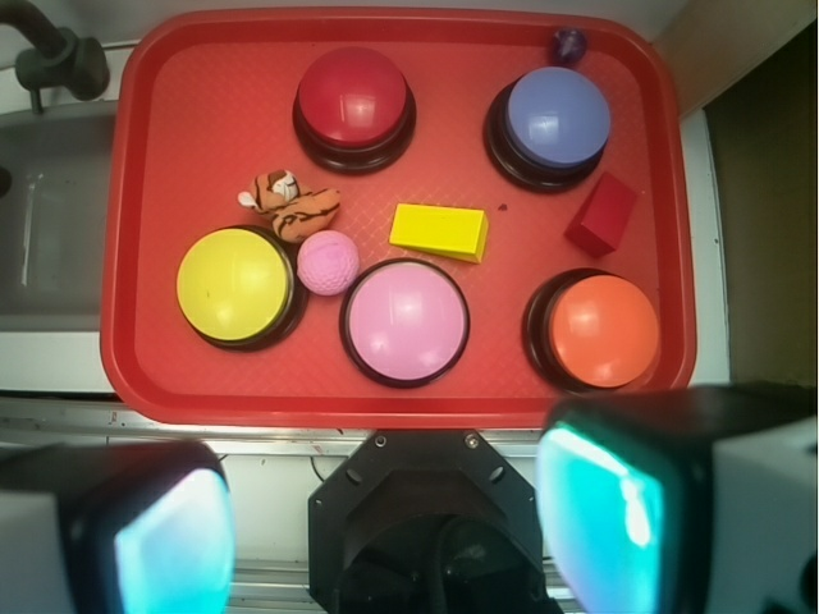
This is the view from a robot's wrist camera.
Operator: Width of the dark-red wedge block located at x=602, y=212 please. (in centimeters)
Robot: approx. 3.3 centimeters
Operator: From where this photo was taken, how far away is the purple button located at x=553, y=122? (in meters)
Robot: approx. 0.271 meters
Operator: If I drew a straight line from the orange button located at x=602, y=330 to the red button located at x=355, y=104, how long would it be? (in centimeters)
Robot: approx. 21.6 centimeters
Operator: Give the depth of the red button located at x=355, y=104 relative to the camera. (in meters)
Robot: approx. 0.275 meters
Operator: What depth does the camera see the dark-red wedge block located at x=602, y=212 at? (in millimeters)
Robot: approx. 284 millimeters
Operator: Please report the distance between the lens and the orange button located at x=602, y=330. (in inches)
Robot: approx. 10.3 inches
